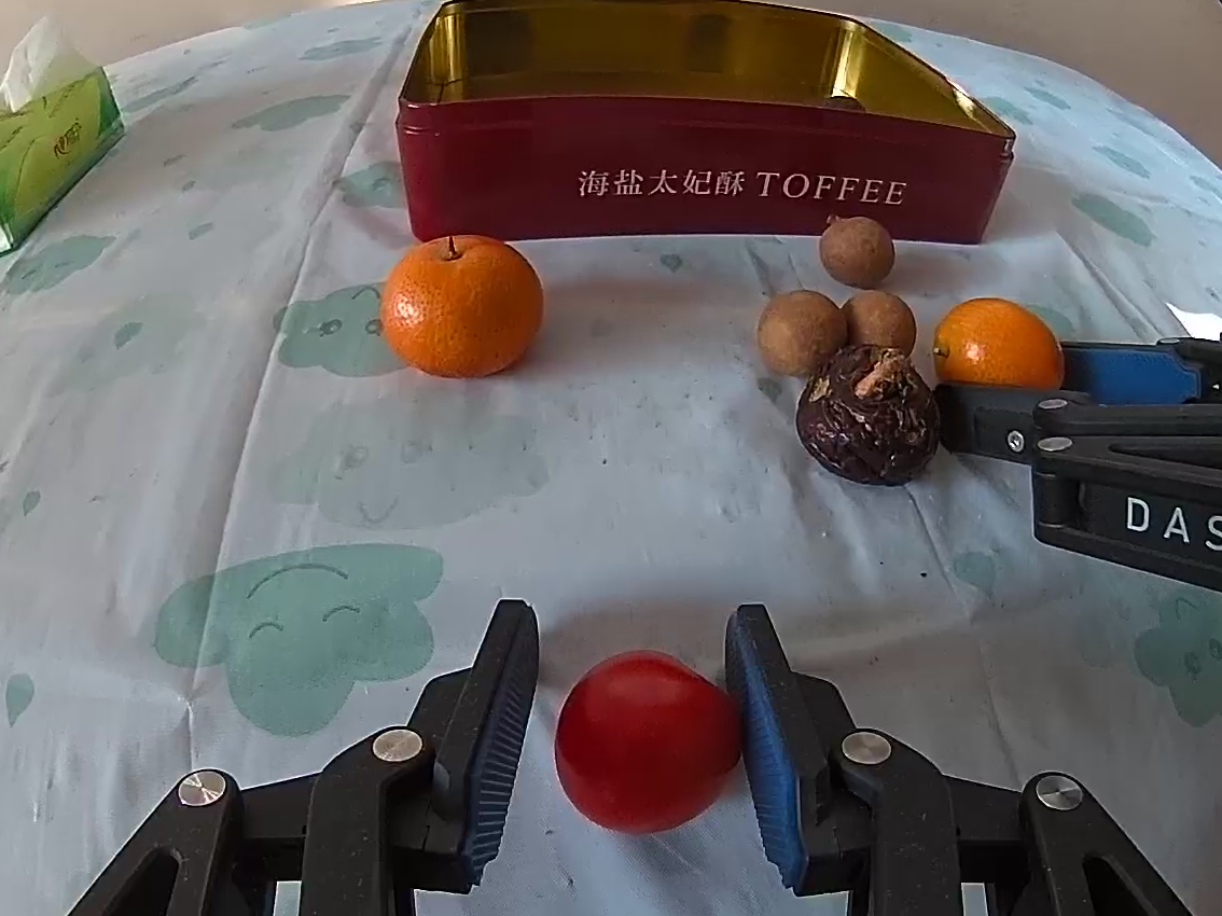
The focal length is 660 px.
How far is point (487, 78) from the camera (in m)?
0.319
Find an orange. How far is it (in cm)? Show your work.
Position in the image: (460, 303)
Edges: (380, 306), (542, 306)
Span in pixels = 542 - 380 = 162 px
Physical span ≈ 4.1 cm
Depth = focal length · physical span / span in pixels = 660 · 4.1 / 162 = 16.7 cm
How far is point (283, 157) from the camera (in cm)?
26.0
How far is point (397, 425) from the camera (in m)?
0.162
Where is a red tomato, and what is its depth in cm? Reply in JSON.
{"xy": [646, 746], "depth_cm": 9.4}
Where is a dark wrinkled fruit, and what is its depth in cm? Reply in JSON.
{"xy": [868, 411], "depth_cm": 14.7}
